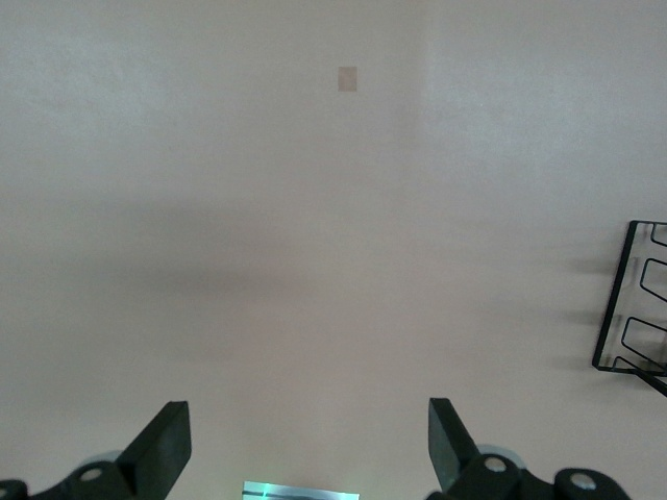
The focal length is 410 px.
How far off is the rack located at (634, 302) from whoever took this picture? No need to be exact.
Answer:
Depth: 582 mm.
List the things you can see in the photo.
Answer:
I can see a black wire rack, a shiny pale teal item at the bottom edge, a small beige square and two dark gripper fingers on a pale surface.
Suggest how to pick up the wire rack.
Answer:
Grip one of its outer bars gently.
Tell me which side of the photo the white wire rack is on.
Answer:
The wire rack is on the right side, but it is black rather than white.
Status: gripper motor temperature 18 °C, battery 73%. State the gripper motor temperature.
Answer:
18 °C
